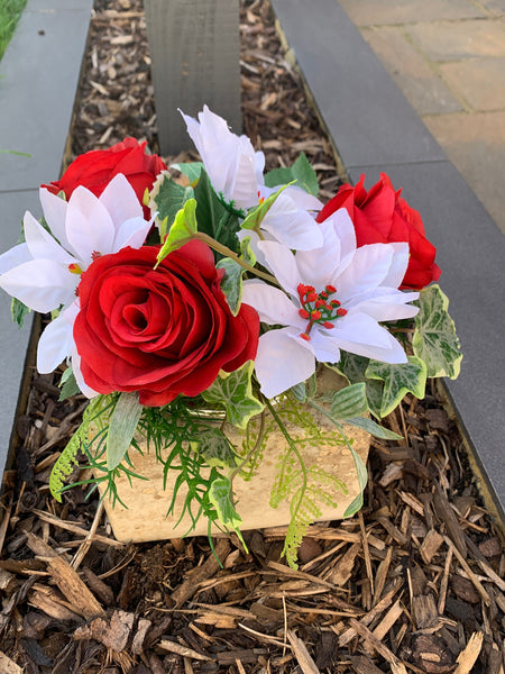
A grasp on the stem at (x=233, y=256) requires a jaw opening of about 0.003 meters.
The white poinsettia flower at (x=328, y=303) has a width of 0.100 meters.
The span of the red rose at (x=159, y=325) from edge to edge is 0.089 meters.
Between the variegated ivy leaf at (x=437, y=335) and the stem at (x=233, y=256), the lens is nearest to the stem.
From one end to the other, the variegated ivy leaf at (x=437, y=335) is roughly 0.053 meters.
